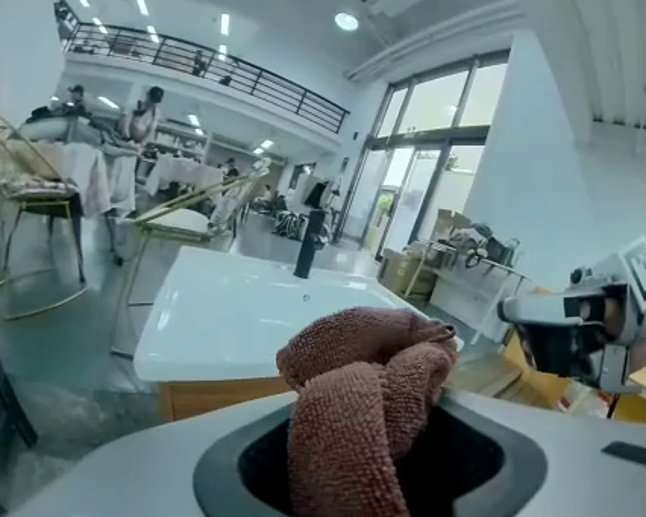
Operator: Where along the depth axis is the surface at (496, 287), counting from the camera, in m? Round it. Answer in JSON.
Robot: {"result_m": 1.84}
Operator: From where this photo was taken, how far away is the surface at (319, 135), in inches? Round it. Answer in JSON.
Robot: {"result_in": 231}
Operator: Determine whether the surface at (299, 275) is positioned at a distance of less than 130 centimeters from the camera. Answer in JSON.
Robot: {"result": true}
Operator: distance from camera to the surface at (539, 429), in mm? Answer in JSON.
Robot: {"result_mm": 34}
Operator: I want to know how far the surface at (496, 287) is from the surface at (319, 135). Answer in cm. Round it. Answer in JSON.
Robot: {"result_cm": 571}
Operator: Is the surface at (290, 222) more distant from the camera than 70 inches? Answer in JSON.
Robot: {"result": true}
